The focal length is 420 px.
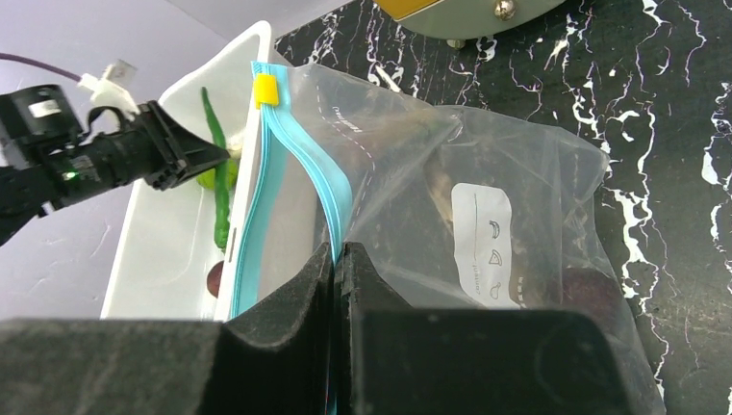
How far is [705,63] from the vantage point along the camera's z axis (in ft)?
1.105

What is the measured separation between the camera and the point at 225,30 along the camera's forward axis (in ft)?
2.822

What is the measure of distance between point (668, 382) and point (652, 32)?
293mm

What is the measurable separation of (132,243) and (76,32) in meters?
0.369

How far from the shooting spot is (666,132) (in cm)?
34.0

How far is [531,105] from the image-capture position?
42.4 cm

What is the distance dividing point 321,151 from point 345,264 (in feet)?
0.175

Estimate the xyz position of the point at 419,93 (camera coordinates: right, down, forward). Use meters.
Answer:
(0.068, -0.143, 0.526)

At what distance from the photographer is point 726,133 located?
0.314 m

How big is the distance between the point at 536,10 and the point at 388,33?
0.791 ft

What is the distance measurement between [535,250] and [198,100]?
580 mm

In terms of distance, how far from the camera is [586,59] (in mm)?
402

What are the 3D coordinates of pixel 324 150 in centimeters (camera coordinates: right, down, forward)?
(-1.6, -2.2, 16.0)

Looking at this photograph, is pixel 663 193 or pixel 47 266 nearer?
pixel 663 193

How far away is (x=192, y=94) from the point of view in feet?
2.219

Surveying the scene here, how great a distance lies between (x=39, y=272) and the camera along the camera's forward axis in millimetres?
623

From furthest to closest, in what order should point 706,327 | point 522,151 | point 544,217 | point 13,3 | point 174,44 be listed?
point 174,44 → point 13,3 → point 522,151 → point 544,217 → point 706,327

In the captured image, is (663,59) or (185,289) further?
(185,289)

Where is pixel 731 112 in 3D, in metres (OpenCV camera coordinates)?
(0.277, -0.072, 0.316)

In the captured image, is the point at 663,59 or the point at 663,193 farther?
the point at 663,59

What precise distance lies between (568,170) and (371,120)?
24.0cm

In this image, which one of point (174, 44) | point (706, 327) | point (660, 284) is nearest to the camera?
point (706, 327)

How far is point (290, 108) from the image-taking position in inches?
6.89
